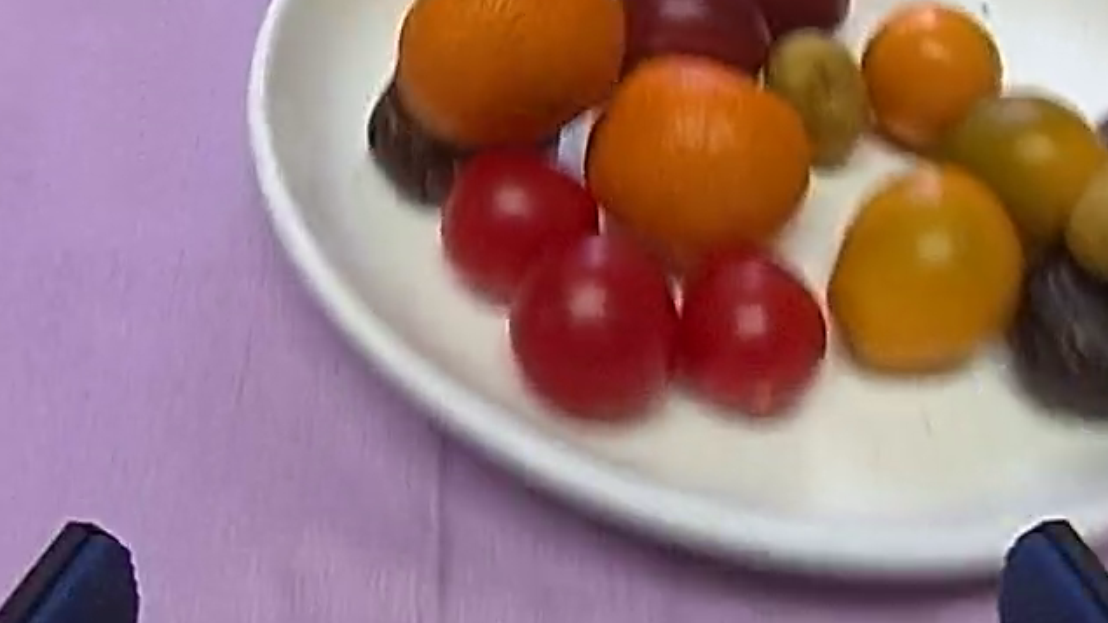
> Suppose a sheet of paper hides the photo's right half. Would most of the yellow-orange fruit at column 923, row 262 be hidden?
yes
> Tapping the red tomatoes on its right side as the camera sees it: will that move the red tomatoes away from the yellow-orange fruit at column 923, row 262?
yes
